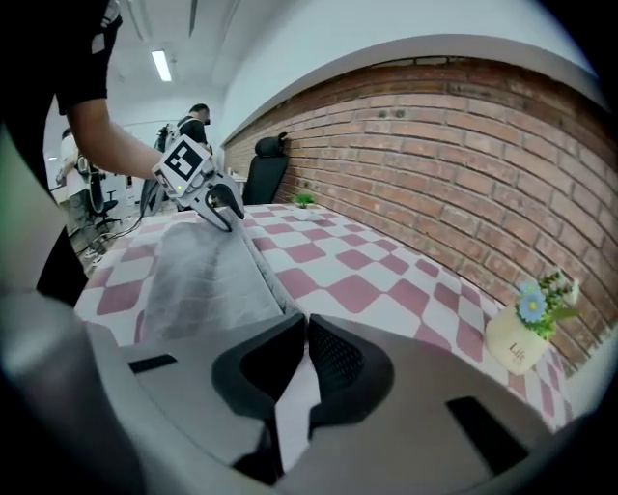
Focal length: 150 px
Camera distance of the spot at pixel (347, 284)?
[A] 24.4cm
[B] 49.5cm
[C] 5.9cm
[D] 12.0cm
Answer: [A]
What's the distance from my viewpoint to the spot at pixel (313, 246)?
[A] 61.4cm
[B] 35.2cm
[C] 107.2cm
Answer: [B]
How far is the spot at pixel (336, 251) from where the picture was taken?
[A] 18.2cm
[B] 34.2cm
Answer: [B]
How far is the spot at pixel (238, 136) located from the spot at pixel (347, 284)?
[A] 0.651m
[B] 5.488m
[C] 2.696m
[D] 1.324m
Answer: [C]
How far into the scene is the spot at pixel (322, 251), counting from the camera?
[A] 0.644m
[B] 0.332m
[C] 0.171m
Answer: [B]
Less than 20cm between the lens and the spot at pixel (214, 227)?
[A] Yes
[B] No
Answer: [B]
